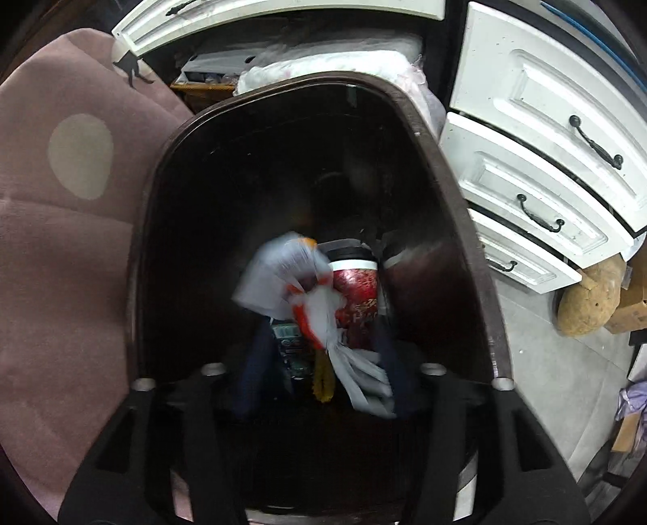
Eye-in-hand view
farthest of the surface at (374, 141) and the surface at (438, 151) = the surface at (374, 141)
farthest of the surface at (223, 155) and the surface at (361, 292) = the surface at (361, 292)
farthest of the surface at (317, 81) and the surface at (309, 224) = the surface at (309, 224)
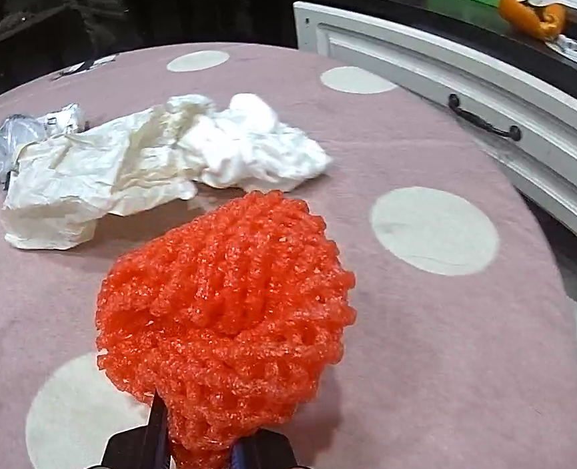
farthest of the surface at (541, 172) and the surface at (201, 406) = the surface at (541, 172)
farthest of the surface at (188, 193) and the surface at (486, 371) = the surface at (188, 193)
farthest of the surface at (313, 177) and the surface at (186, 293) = the surface at (313, 177)
